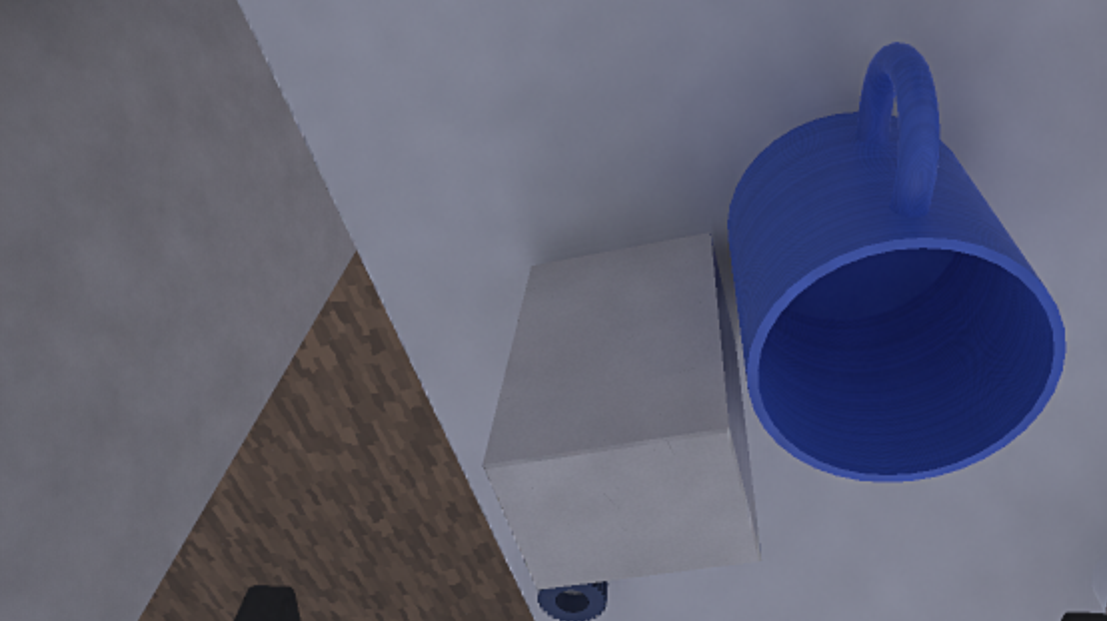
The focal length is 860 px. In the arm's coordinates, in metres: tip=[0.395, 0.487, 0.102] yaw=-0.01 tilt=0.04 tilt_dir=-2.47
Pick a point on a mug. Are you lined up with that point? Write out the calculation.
Mug: at (896, 320)
Where the gripper would land: (668, 89)
Gap right in the picture ≈ 0.087 m
Gap up in the picture ≈ -0.080 m
Picture right, in the arm's axes = (cos(yaw), sin(yaw)) = (cos(-0.01), sin(-0.01)) = (1.000, -0.010)
Picture up, in the arm's axes = (-sin(yaw), cos(yaw)) = (0.010, 1.000)
Move = gap right × picture right + gap up × picture up = 0.087 × (1.000, -0.010) + (-0.080) × (0.010, 1.000) = (0.086, -0.081) m
Goal = tip + move = (0.395, 0.487) + (0.086, -0.081) = (0.481, 0.406) m
Distance to move = √(0.086² + (-0.081)²) = 0.118 m
Lined up (within 0.02 m)? 0.118 ≥ 0.02, so no
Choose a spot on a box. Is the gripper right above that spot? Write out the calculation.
Box: at (624, 420)
Where the gripper would land: (668, 89)
Gap right in the picture ≈ -0.009 m
Gap up in the picture ≈ -0.061 m
Picture right, in the arm's axes = (cos(yaw), sin(yaw)) = (cos(-0.01), sin(-0.01)) = (1.000, -0.010)
Picture up, in the arm's axes = (-sin(yaw), cos(yaw)) = (0.010, 1.000)
Move = gap right × picture right + gap up × picture up = -0.009 × (1.000, -0.010) + (-0.061) × (0.010, 1.000) = (-0.010, -0.061) m
Goal = tip + move = (0.395, 0.487) + (-0.010, -0.061) = (0.385, 0.426) m
Distance to move = √((-0.010)² + (-0.061)²) = 0.062 m
Lined up (within 0.02 m)? 0.062 ≥ 0.02, so no
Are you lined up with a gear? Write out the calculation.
Gear: at (574, 604)
Where the gripper would land: (668, 89)
Gap right in the picture ≈ -0.028 m
Gap up in the picture ≈ -0.256 m
Picture right, in the arm's axes = (cos(yaw), sin(yaw)) = (cos(-0.01), sin(-0.01)) = (1.000, -0.010)
Picture up, in the arm's axes = (-sin(yaw), cos(yaw)) = (0.010, 1.000)
Move = gap right × picture right + gap up × picture up = -0.028 × (1.000, -0.010) + (-0.256) × (0.010, 1.000) = (-0.031, -0.256) m
Goal = tip + move = (0.395, 0.487) + (-0.031, -0.256) = (0.364, 0.231) m
Distance to move = √((-0.031)² + (-0.256)²) = 0.258 m
Lined up (within 0.02 m)? 0.258 ≥ 0.02, so no
